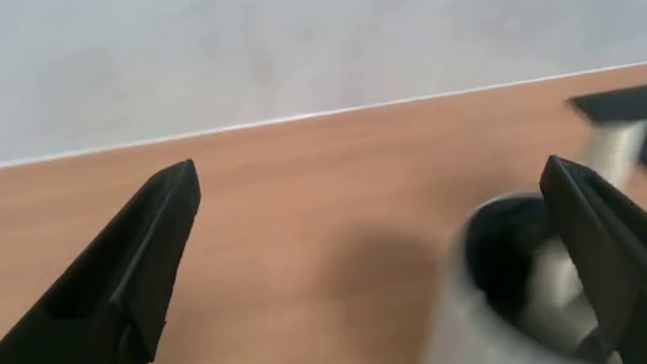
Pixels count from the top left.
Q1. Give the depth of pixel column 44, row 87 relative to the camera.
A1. Approximately 63.7 cm

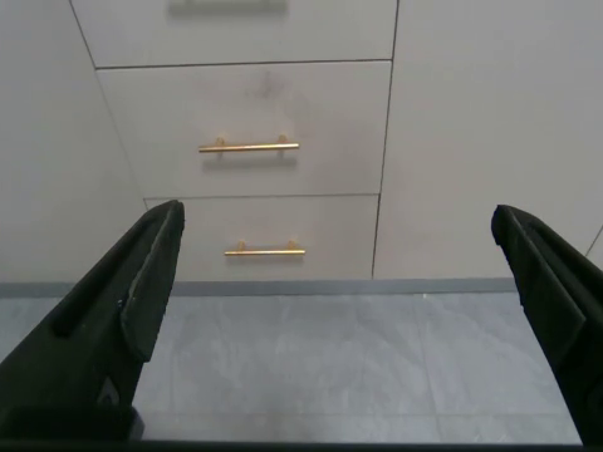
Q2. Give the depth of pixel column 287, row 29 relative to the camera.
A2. Approximately 52.6 cm

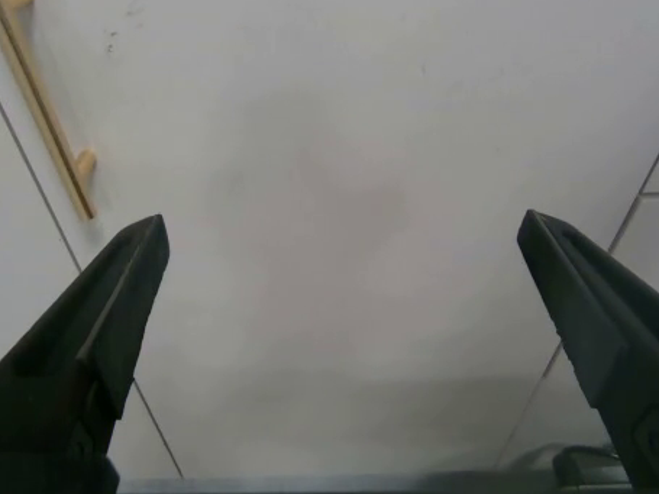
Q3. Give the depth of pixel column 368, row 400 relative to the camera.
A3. Approximately 45.0 cm

